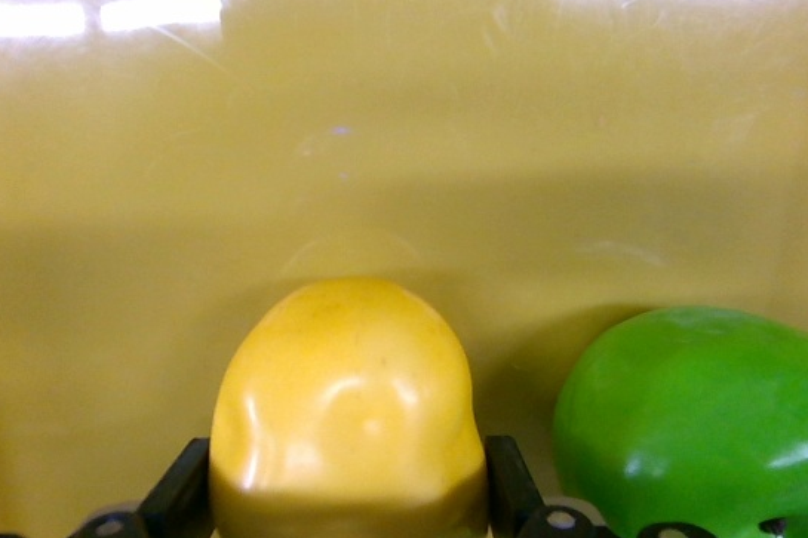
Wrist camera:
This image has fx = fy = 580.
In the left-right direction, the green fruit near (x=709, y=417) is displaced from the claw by 81mm to the right.
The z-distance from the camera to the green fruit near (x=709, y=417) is 126mm.
